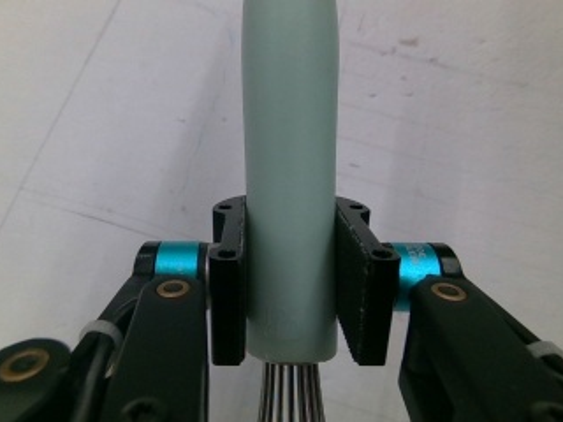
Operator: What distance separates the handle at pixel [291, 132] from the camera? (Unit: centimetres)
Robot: 7.8 cm
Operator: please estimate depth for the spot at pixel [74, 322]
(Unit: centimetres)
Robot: 15.4 cm
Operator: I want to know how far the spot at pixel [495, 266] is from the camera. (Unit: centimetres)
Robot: 18.0 cm
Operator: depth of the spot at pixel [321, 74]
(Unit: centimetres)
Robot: 8.0 cm
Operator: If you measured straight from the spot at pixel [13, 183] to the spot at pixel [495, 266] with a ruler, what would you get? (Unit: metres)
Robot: 0.226 m
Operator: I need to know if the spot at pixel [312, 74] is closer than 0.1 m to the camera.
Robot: yep
